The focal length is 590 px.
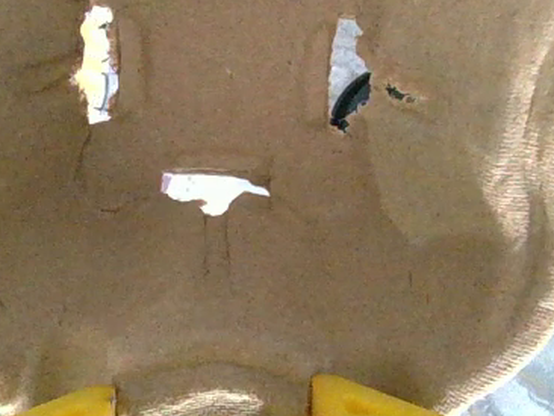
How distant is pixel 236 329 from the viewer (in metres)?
0.09

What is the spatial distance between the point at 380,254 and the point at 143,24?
58 millimetres

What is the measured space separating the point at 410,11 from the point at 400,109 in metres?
0.01

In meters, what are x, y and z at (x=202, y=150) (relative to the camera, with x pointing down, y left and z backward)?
(-0.011, 0.014, -0.111)

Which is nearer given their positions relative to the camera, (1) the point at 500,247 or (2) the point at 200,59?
(1) the point at 500,247

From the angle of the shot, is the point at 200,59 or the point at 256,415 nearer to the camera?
the point at 256,415

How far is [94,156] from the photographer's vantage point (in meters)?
0.11

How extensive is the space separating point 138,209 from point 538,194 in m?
0.07

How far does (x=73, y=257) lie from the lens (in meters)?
0.10

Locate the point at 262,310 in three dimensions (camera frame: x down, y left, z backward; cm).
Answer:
(1.6, 0.2, -9.5)

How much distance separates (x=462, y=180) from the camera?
88 mm

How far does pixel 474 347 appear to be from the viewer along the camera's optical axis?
8.9 centimetres

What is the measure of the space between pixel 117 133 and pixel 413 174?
0.05 meters

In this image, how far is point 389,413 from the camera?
0.08 m

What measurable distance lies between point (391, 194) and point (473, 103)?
23mm

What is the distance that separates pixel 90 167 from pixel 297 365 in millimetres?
51

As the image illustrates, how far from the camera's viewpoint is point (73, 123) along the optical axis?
10.0cm

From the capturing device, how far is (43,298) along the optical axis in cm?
9.2

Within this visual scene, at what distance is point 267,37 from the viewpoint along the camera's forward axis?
0.11m

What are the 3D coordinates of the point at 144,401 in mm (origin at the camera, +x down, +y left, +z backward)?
(27, 19, -83)
